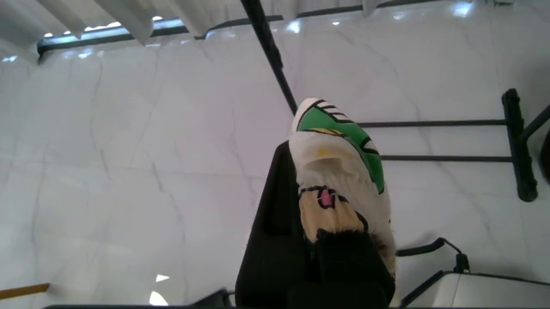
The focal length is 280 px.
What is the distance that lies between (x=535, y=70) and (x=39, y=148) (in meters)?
2.438

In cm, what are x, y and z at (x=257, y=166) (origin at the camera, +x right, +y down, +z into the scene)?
(-6.7, 4.2, 117.9)

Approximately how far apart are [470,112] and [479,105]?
44mm

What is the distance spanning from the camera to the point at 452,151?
0.983 m

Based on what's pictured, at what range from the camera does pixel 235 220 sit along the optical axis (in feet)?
3.632

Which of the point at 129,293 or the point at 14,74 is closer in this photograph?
the point at 129,293

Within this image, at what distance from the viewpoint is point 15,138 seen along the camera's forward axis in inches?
68.22

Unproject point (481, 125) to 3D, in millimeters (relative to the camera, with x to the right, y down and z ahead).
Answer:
(745, -113, 987)

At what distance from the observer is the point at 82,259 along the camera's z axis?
1230 mm

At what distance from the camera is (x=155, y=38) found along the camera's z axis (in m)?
1.748

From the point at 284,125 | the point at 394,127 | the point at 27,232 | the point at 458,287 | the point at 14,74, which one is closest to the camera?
the point at 458,287

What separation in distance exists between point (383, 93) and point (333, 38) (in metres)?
0.404

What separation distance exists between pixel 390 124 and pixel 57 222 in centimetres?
161.0

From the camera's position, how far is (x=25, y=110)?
6.015 feet

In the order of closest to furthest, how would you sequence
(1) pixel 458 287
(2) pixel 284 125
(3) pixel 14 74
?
(1) pixel 458 287, (2) pixel 284 125, (3) pixel 14 74

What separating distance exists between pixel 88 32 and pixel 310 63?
1.593 m

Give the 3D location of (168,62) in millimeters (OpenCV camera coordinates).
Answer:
(-611, -557, 1620)

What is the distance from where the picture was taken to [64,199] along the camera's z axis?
140.7cm

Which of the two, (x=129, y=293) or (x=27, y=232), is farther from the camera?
(x=27, y=232)

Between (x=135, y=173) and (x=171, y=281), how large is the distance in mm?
559

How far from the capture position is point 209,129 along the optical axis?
1336mm

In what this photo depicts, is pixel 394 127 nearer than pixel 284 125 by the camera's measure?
Yes

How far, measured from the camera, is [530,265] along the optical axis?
31.53 inches
